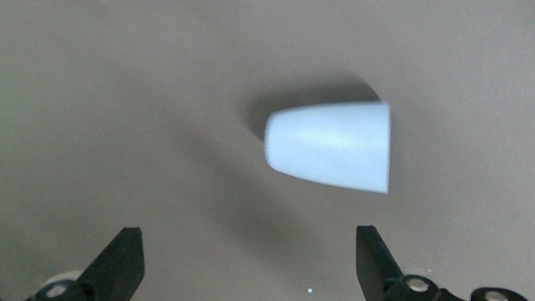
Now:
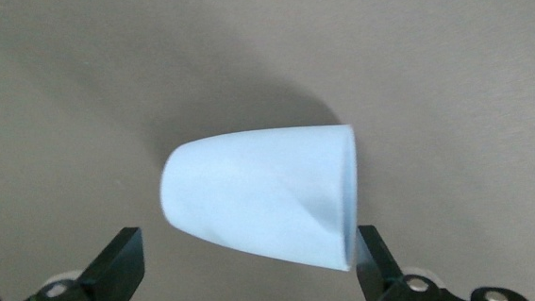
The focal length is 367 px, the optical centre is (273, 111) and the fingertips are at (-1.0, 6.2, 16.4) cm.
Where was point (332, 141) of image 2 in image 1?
[378, 113]
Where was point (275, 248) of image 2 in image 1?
[345, 182]
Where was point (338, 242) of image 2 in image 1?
[384, 178]
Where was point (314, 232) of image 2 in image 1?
[372, 173]
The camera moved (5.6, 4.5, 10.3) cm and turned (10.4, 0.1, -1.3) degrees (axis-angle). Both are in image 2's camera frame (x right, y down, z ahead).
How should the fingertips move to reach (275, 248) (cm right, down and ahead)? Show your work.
Match in image 1: (345, 182)
Lens distortion: small
With the camera's turn undone = (345, 182) rotated by (-10.4, -0.1, 1.3) degrees = (346, 256)
Shift in x = 346 − 275 = 71 px
Pixels from centre = 346 − 273 = 73 px
Depth = (focal length × move right − pixels from centre × move ahead) / shift = (367 × 5.6 − 73 × 10.3) / 71 = (2055.2 − 751.9) / 71 = 1303.3 / 71 = 18.4 cm
Right of the camera = (x − centre x) × depth / focal length = (275 − 273) × 18.4 / 367 = 0.1 cm
Down from the camera = (y − centre y) × depth / focal length = (248 − 111) × 18.4 / 367 = 6.9 cm
From the fingertips = (right, down, depth) − fingertips = (0.1, 6.9, 18.4) − (-1.0, 6.2, 16.4) = (1.1, 0.7, 2.0) cm
Would closing now pinch that exact spot? no
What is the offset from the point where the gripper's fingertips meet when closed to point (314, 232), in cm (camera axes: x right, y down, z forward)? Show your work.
Match in image 1: (372, 173)
Lens distortion: small
With the camera's turn undone = (372, 173) rotated by (-10.4, -0.1, 1.3) degrees = (374, 247)
Shift in x = 374 − 314 = 60 px
Pixels from centre = 374 − 273 = 101 px
Depth = (focal length × move right − pixels from centre × move ahead) / shift = (367 × 5.6 − 101 × 10.3) / 60 = (2055.2 − 1040.3) / 60 = 1014.9 / 60 = 16.9 cm
Right of the camera = (x − centre x) × depth / focal length = (314 − 273) × 16.9 / 367 = 1.9 cm
Down from the camera = (y − centre y) × depth / focal length = (232 − 111) × 16.9 / 367 = 5.6 cm
From the fingertips = (right, down, depth) − fingertips = (1.9, 5.6, 16.9) − (-1.0, 6.2, 16.4) = (2.9, -0.6, 0.5) cm
Would closing now pinch that exact spot? maybe
